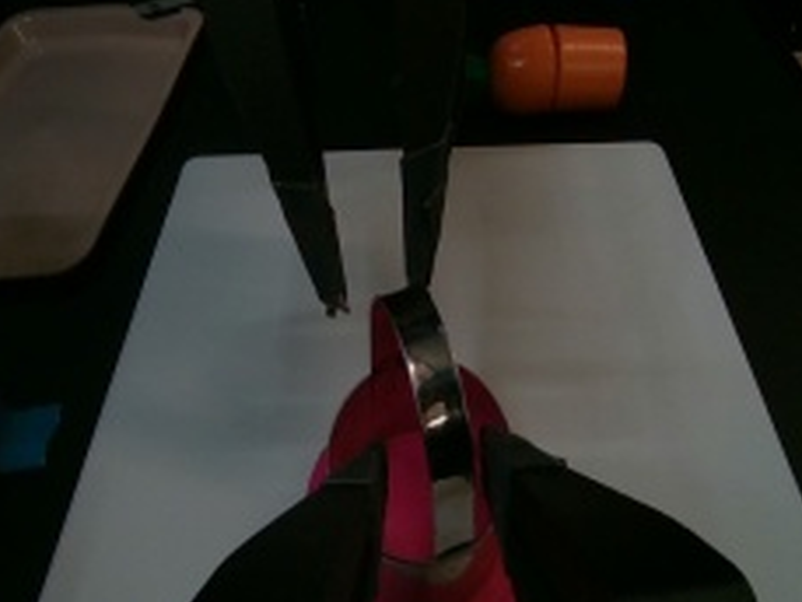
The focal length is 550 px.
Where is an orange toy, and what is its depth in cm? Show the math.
Pixel: (565, 61)
Endpoints: (492, 70), (625, 70)
Size in pixels = 625 − 492 = 133 px
Real size ≈ 7.2 cm
Distance from the camera = focal length × real size ÷ size in pixels = 550 × 7.2 ÷ 133 = 29.8 cm
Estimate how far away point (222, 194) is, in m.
0.29
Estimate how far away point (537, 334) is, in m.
0.24
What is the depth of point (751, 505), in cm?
19.6
